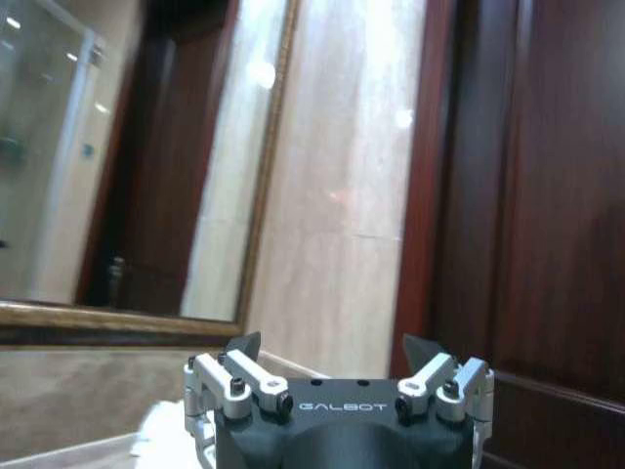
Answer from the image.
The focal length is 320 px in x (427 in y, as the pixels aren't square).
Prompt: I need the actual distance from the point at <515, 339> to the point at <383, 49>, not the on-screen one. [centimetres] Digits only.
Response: 62.3

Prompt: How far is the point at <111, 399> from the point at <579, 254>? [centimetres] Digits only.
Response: 93.3

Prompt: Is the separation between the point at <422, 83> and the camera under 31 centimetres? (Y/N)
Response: N

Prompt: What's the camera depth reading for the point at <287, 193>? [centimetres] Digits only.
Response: 90.3

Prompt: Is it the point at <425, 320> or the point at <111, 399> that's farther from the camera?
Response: point at <425, 320>

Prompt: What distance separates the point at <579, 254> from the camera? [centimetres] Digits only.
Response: 65.9

